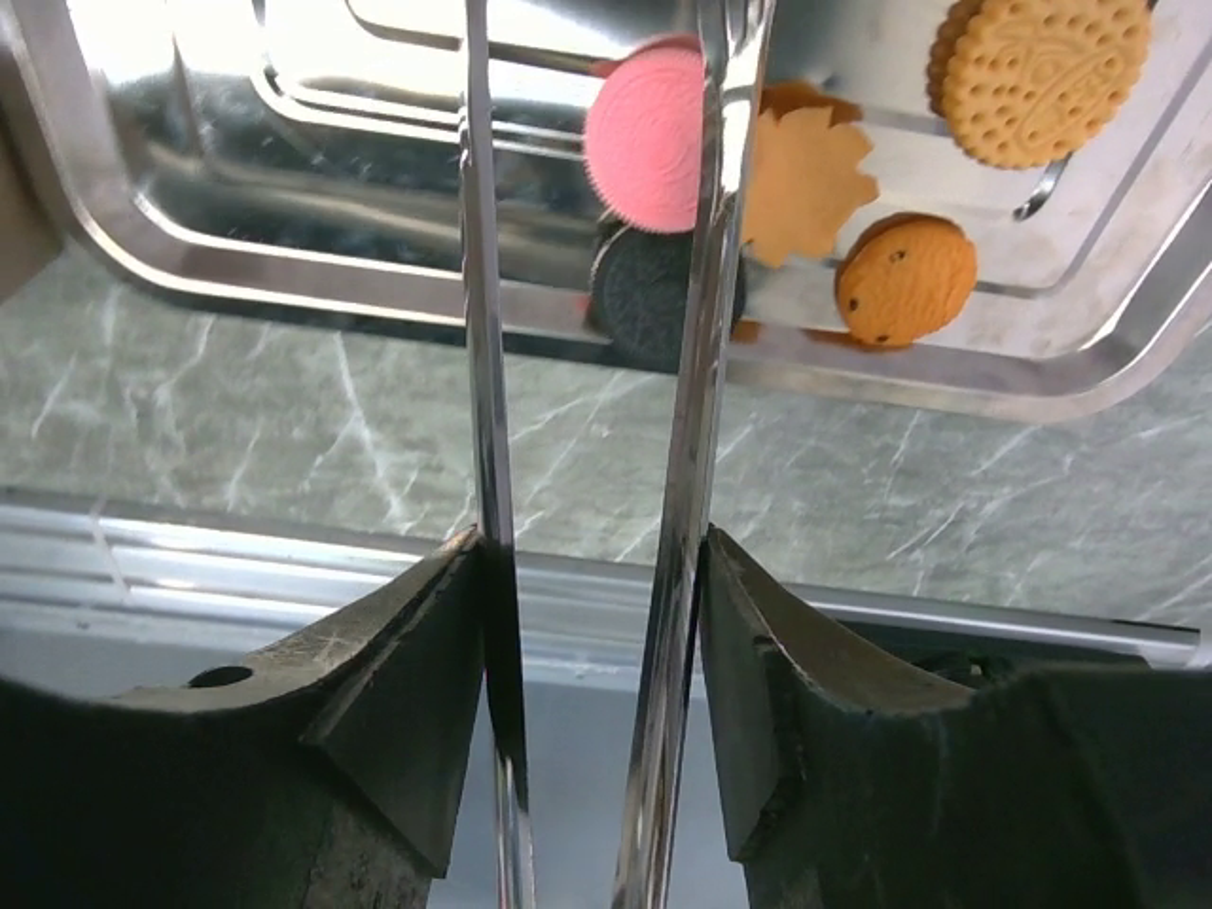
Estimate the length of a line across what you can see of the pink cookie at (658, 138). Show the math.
Actual size ≈ 3.0 cm
Opposite edges: (586, 135), (699, 140)
Size in the image = √((699 - 586)² + (140 - 135)²) = 113 px
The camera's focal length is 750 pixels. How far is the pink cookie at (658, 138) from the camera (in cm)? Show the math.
Depth = focal length · actual size / size in the image = 750 · 3.0 / 113 = 19.9 cm
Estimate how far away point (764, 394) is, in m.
0.267
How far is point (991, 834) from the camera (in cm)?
3.6
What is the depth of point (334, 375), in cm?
26.2
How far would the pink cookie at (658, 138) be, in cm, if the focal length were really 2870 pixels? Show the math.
Depth = focal length · actual size / size in the image = 2870 · 3.0 / 113 = 76.2 cm
